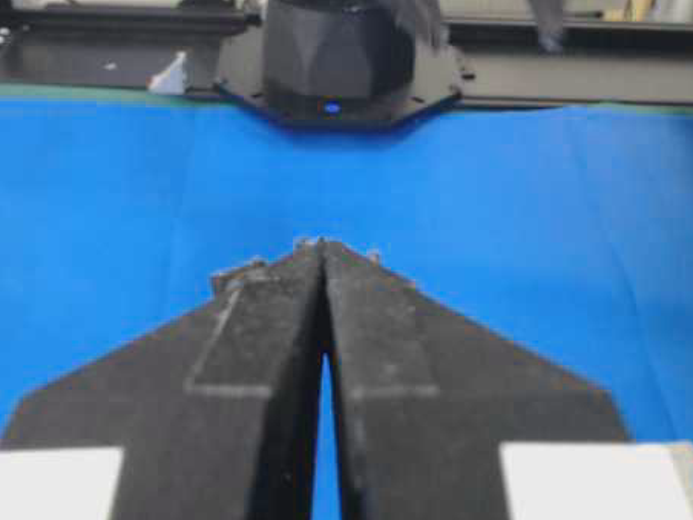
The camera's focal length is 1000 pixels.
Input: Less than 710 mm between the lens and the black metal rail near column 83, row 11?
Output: no
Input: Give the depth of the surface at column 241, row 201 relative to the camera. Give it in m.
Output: 0.693 m
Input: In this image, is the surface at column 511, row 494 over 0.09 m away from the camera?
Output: no
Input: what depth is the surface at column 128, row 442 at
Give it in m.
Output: 0.074 m
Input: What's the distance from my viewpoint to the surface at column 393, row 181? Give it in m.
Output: 0.716 m
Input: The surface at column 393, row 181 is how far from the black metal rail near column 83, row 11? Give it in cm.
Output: 41.2 cm
